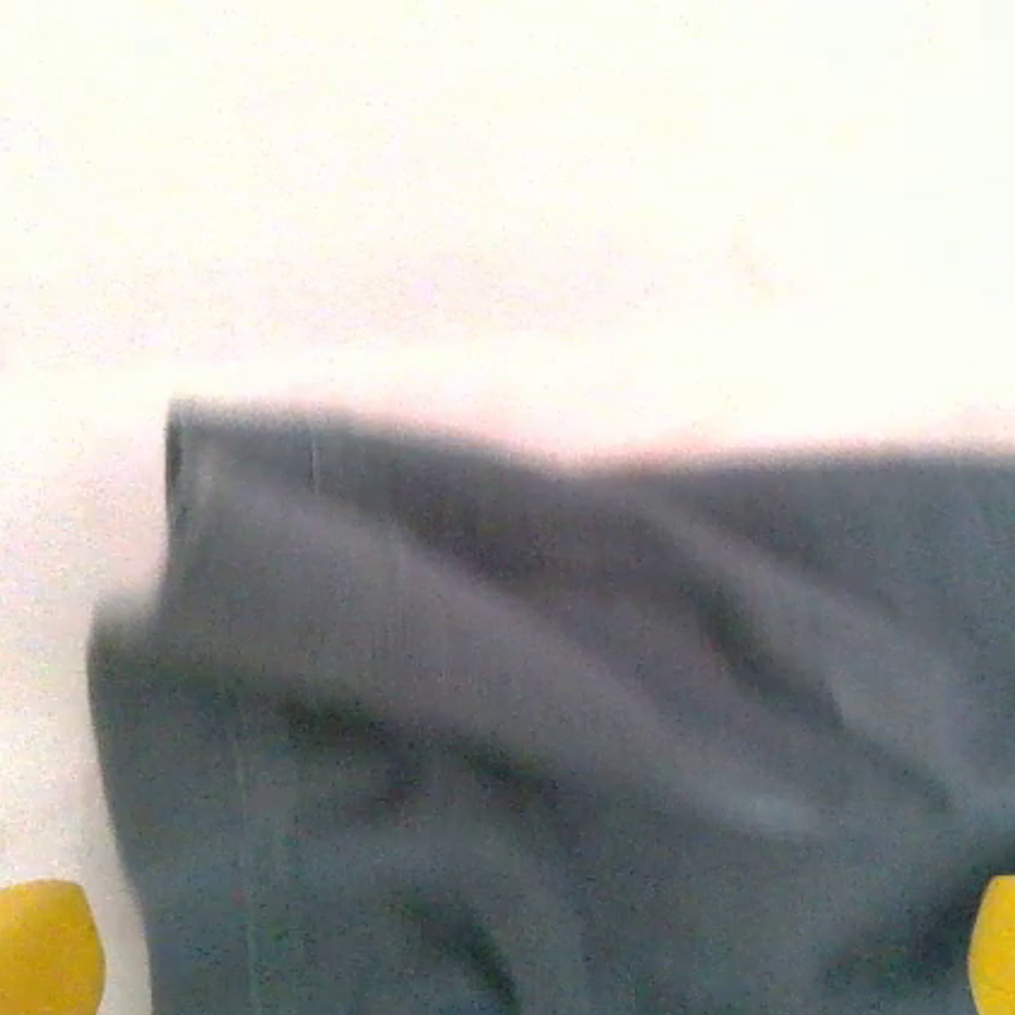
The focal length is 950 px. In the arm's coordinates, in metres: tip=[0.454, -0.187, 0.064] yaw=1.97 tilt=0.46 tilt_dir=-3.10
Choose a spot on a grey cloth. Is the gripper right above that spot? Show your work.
Grey cloth: pixel (571, 811)
Spot straight below the gripper: (489, 825)
Offset right in the picture ~ 0.011 m
Offset up in the picture ~ 0.001 m
Picture right, in the arm's axes = (cos(yaw), sin(yaw)) = (cos(1.97), sin(1.97)) = (-0.389, 0.921)
Picture up, in the arm's axes = (-sin(yaw), cos(yaw)) = (-0.921, -0.389)
Move = offset right * picture right + offset up * picture up = 0.011 * (-0.389, 0.921) + 0.001 * (-0.921, -0.389) = (-0.005, 0.010) m
Goal = tip + move = (0.454, -0.187) + (-0.005, 0.010) = (0.449, -0.177) m
Length of the move = sqrt((-0.005)**2 + 0.010**2) = 0.011 m
Lined up (within 0.02 m)? 0.011 < 0.02, so yes
